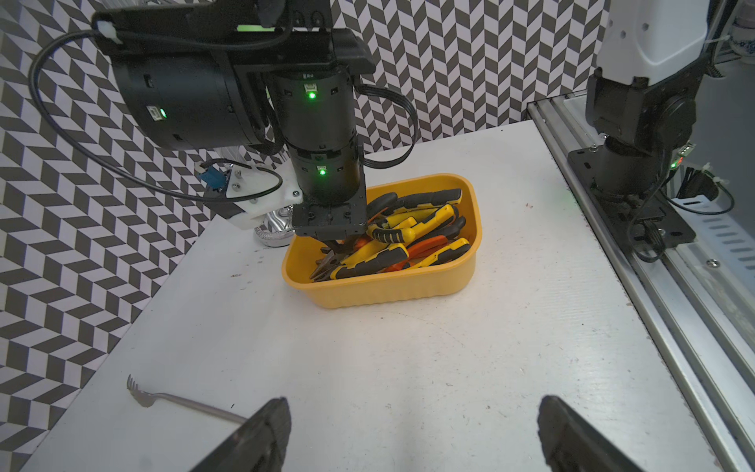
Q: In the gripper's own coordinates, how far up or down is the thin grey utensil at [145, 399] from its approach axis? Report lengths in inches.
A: Down by 8.4 inches.
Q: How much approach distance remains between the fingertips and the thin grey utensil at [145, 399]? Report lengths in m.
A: 0.157 metres.
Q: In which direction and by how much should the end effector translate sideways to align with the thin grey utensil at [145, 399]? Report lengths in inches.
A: Left by 12.7 inches.
